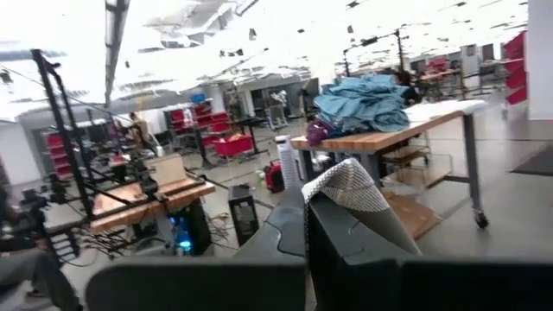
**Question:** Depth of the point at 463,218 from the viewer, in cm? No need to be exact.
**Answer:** ~239 cm

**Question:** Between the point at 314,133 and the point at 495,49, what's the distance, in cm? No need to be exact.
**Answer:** ~501 cm

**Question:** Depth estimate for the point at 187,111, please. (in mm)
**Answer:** ~5468 mm

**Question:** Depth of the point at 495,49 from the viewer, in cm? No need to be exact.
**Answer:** ~484 cm

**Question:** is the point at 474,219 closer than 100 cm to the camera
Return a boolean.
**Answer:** false

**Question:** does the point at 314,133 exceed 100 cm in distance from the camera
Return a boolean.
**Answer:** true

